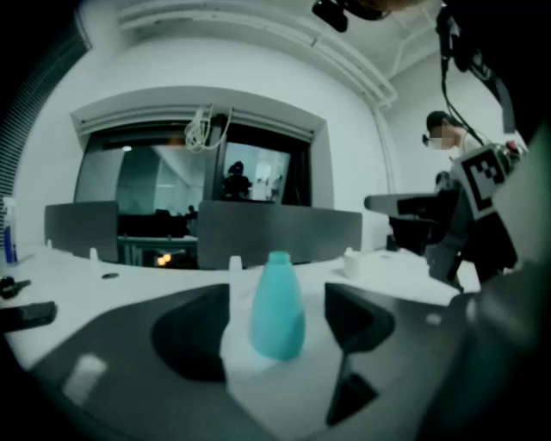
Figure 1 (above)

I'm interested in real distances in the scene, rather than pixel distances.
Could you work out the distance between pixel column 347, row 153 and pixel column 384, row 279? about 96.3 centimetres
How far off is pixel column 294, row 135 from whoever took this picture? about 95.5 centimetres
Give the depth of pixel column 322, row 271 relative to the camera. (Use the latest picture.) about 45.1 centimetres
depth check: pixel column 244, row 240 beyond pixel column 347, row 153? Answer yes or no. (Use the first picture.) no
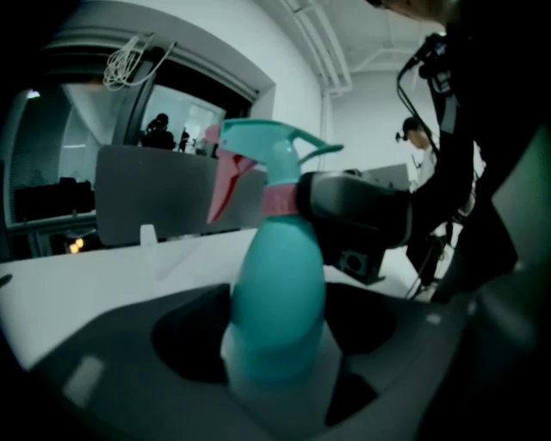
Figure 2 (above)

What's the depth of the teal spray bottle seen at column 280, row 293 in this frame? about 6.1 centimetres
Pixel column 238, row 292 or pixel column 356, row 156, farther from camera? pixel column 356, row 156
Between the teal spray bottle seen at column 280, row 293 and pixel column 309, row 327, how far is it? about 3.0 centimetres
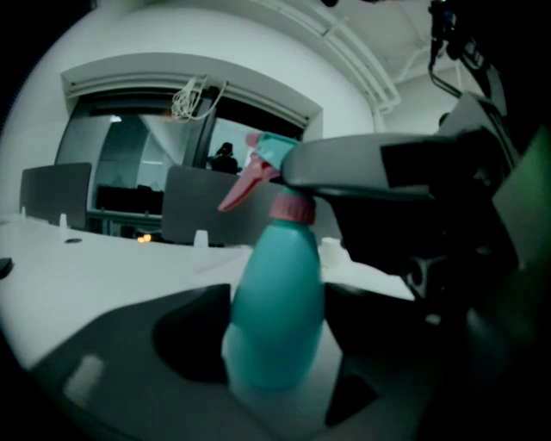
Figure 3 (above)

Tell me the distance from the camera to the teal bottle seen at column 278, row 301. about 6.7 centimetres
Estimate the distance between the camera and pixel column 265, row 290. about 6.9 centimetres
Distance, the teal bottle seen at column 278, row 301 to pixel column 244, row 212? about 38.6 centimetres
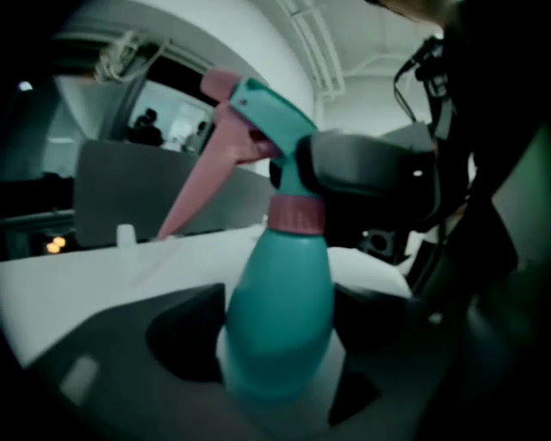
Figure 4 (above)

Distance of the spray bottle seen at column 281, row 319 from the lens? about 6.1 centimetres
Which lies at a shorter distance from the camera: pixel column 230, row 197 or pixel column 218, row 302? pixel column 218, row 302
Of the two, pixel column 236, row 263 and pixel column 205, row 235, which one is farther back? pixel column 205, row 235
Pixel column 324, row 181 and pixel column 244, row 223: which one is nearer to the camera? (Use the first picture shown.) pixel column 244, row 223
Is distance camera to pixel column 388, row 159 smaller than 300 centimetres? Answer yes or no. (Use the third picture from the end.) yes
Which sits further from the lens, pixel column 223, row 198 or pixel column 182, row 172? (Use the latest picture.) pixel column 223, row 198
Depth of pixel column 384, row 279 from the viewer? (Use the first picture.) about 33.2 centimetres
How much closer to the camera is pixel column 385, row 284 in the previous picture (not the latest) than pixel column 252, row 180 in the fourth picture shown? 27.0 centimetres
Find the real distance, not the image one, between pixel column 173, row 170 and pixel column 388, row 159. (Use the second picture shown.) about 196.3 centimetres
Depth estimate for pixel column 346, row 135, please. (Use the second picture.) about 147.9 centimetres
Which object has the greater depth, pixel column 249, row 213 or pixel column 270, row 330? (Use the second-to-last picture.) pixel column 249, row 213
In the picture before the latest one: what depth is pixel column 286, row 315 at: about 6.5 centimetres
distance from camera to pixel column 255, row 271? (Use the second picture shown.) about 6.8 centimetres
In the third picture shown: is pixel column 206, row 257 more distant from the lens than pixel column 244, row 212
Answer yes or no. no
